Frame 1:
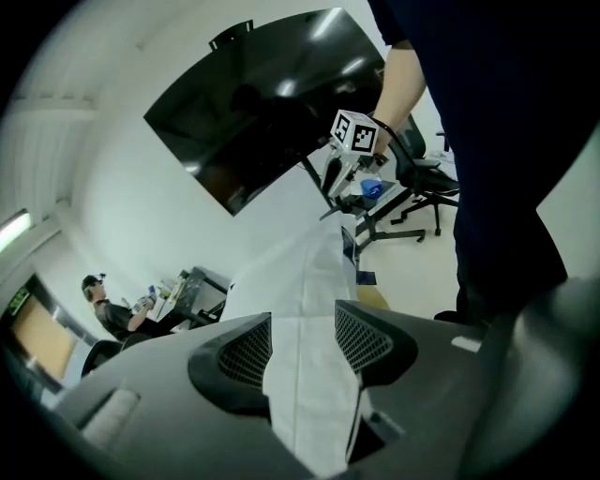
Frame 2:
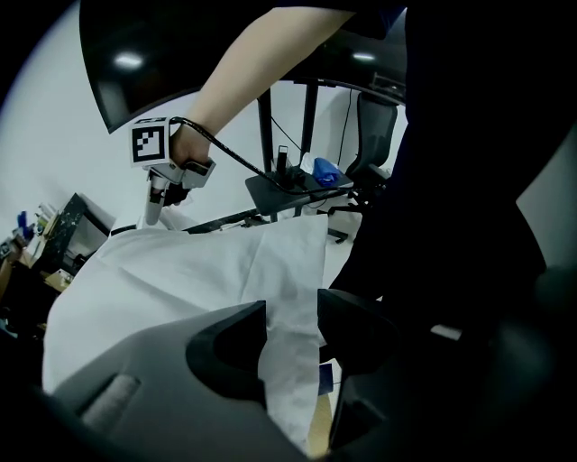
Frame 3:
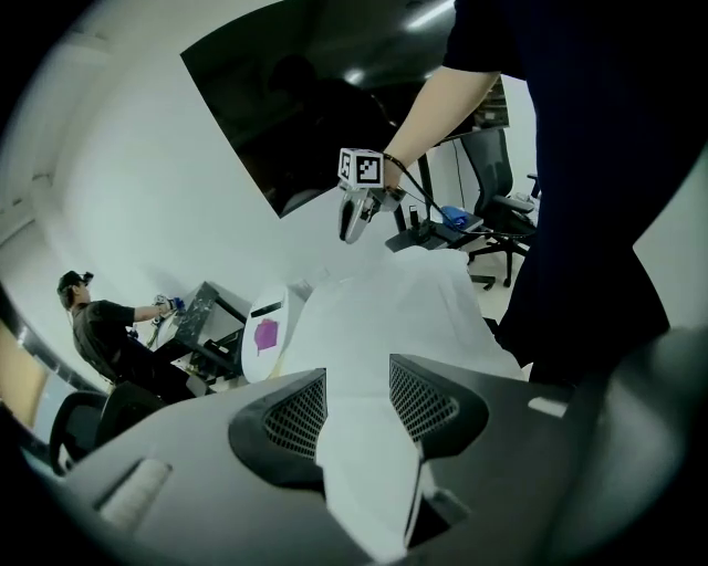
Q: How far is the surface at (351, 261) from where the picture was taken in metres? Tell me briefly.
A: The depth is 1.242 m.
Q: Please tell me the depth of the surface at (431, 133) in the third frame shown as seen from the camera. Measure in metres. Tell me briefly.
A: 0.251 m from the camera.
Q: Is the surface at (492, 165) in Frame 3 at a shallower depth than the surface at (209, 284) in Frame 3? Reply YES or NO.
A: YES
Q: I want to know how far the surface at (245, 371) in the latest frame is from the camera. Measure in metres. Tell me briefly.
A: The surface at (245, 371) in the latest frame sits about 0.789 m away.
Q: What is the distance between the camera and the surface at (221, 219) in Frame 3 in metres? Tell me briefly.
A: About 0.817 m from the camera.
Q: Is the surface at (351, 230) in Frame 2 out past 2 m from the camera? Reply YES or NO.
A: NO
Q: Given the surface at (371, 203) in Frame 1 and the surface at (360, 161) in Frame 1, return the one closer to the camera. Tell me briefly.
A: Looks like the surface at (360, 161) in Frame 1.
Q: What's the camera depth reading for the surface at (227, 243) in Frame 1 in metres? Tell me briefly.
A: Its depth is about 1.186 m.
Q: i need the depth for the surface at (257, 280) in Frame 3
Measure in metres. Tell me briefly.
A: That's 1.118 m.
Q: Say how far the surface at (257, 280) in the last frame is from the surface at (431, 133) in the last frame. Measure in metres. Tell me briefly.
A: They're about 1.270 m apart.
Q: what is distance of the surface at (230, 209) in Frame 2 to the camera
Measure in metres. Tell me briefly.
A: 1.066 m, roughly.
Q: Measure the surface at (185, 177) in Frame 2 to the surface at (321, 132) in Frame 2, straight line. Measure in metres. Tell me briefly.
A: About 0.934 m.
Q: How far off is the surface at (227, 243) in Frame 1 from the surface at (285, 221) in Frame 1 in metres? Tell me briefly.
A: Just about 0.562 m.
